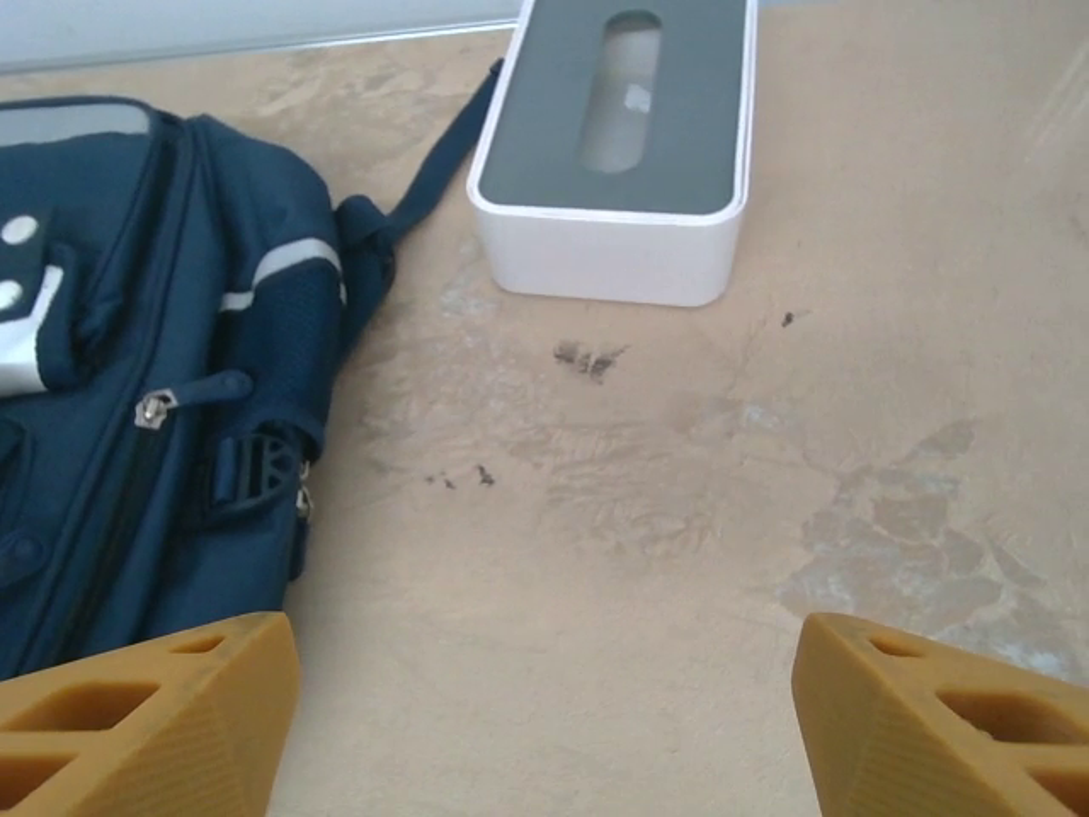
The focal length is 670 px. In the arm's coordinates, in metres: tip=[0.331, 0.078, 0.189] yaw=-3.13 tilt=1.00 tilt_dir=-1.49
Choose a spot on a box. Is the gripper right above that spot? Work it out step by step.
Box: pixel (613, 154)
Spot straight below the gripper: (595, 738)
Gap right in the picture ≈ 0.019 m
Gap up in the picture ≈ 0.236 m
Picture right, in the arm's axes = (cos(yaw), sin(yaw)) = (cos(-3.13), sin(-3.13)) = (-1.000, -0.012)
Picture up, in the arm's axes = (-sin(yaw), cos(yaw)) = (0.012, -1.000)
Move = gap right × picture right + gap up × picture up = 0.019 × (-1.000, -0.012) + 0.236 × (0.012, -1.000) = (-0.016, -0.236) m
Target = tip + move = (0.331, 0.078) + (-0.016, -0.236) = (0.315, -0.158) m
Length of the move = √((-0.016)² + (-0.236)²) = 0.237 m
Lined up (within 0.02 m)? 0.237 ≥ 0.02, so no
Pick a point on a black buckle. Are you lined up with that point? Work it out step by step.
Black buckle: pixel (256, 468)
Spot straight below the gripper: (595, 738)
Gap right in the picture ≈ -0.121 m
Gap up in the picture ≈ 0.086 m
Picture right, in the arm's axes = (cos(yaw), sin(yaw)) = (cos(-3.13), sin(-3.13)) = (-1.000, -0.012)
Picture up, in the arm's axes = (-sin(yaw), cos(yaw)) = (0.012, -1.000)
Move = gap right × picture right + gap up × picture up = -0.121 × (-1.000, -0.012) + 0.086 × (0.012, -1.000) = (0.122, -0.085) m
Target = tip + move = (0.331, 0.078) + (0.122, -0.085) = (0.453, -0.007) m
Length of the move = √(0.122² + (-0.085)²) = 0.149 m
Lined up (within 0.02 m)? 0.149 ≥ 0.02, so no
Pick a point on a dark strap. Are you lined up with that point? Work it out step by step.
Dark strap: pixel (434, 171)
Spot straight below the gripper: (595, 738)
Gap right in the picture ≈ -0.084 m
Gap up in the picture ≈ 0.298 m
Picture right, in the arm's axes = (cos(yaw), sin(yaw)) = (cos(-3.13), sin(-3.13)) = (-1.000, -0.012)
Picture up, in the arm's axes = (-sin(yaw), cos(yaw)) = (0.012, -1.000)
Move = gap right × picture right + gap up × picture up = -0.084 × (-1.000, -0.012) + 0.298 × (0.012, -1.000) = (0.088, -0.297) m
Target = tip + move = (0.331, 0.078) + (0.088, -0.297) = (0.419, -0.219) m
Length of the move = √(0.088² + (-0.297)²) = 0.310 m
Lined up (within 0.02 m)? 0.310 ≥ 0.02, so no
